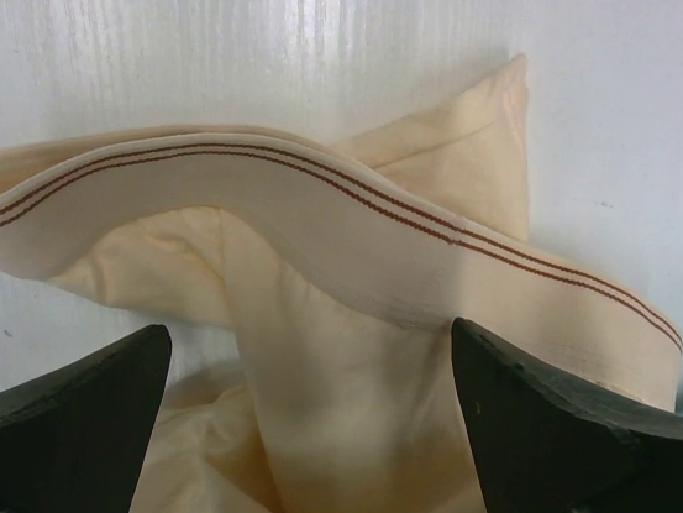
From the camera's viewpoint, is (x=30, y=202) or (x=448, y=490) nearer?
(x=30, y=202)

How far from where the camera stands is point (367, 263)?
0.442 feet

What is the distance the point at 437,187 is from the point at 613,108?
0.07m

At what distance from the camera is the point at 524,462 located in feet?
0.30

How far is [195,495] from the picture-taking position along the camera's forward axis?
148mm

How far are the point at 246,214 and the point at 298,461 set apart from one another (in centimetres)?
7.7

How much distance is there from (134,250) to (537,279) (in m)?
0.13

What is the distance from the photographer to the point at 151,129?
0.469 ft

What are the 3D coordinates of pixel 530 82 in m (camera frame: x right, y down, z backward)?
(0.061, -0.057, -0.161)

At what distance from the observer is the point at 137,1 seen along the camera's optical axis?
0.14 metres

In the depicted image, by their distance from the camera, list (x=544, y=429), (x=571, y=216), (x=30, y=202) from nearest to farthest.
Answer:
(x=544, y=429)
(x=30, y=202)
(x=571, y=216)

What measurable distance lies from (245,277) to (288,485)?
2.57 inches

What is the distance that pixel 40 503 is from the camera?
8.0 cm

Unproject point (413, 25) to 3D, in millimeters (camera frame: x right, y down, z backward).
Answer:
(22, -70, -150)

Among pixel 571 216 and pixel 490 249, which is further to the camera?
pixel 571 216

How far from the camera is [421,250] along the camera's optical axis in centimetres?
13.6

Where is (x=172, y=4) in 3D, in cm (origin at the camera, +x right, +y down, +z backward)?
(-4.8, -7.1, -13.7)

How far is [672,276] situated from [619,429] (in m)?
0.16

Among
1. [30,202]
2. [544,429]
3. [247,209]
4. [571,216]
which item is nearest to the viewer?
[544,429]

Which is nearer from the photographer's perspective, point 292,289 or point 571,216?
point 292,289

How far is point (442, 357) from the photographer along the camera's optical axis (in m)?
0.15

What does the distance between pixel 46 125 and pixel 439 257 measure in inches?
4.72

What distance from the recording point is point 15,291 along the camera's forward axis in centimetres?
15.0
